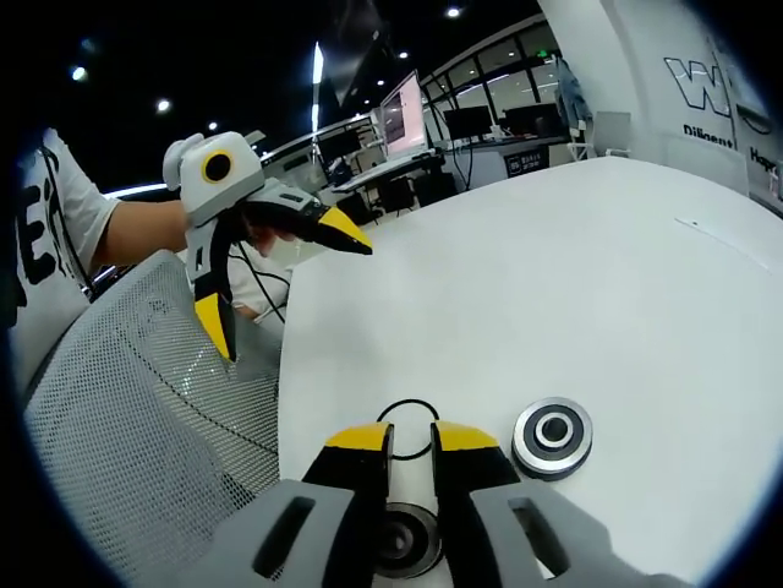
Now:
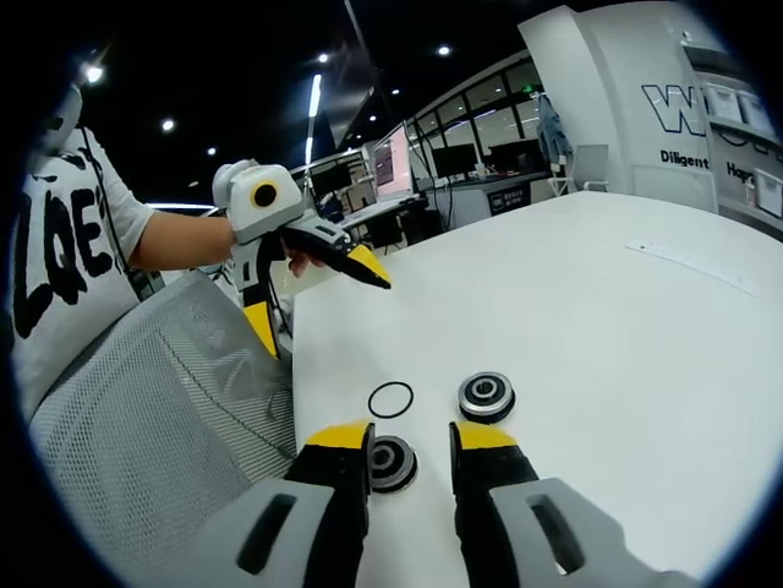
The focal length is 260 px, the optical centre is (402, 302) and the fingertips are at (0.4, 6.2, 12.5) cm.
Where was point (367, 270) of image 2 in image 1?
[343, 235]
